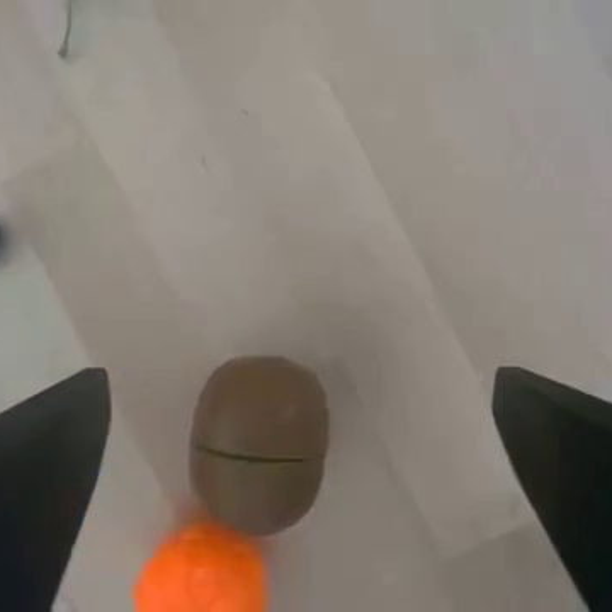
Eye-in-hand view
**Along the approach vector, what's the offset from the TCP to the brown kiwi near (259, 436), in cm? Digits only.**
7

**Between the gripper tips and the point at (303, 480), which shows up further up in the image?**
the gripper tips

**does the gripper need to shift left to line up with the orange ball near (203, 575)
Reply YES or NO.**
YES

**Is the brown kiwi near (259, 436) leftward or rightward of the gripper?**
left

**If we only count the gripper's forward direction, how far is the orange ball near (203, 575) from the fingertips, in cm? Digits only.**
6

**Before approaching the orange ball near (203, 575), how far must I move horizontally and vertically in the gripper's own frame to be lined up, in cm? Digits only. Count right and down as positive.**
[-3, 11]

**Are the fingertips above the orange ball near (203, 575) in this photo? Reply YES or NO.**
YES

